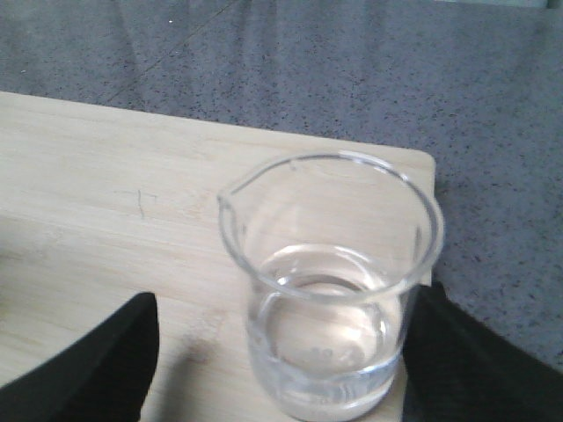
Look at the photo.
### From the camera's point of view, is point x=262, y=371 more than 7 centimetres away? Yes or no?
Yes

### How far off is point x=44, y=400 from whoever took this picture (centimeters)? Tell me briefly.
Somewhere near 6.7 centimetres.

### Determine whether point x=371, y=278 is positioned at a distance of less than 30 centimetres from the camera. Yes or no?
Yes

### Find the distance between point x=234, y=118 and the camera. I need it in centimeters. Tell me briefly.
About 28.3 centimetres from the camera.

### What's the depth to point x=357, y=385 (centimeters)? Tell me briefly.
About 12.5 centimetres.

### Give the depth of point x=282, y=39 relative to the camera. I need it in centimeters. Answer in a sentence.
It's roughly 39.0 centimetres from the lens.

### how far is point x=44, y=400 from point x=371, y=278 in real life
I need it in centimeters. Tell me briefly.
11.3 centimetres

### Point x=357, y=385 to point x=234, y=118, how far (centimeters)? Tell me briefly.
Estimated: 19.9 centimetres.

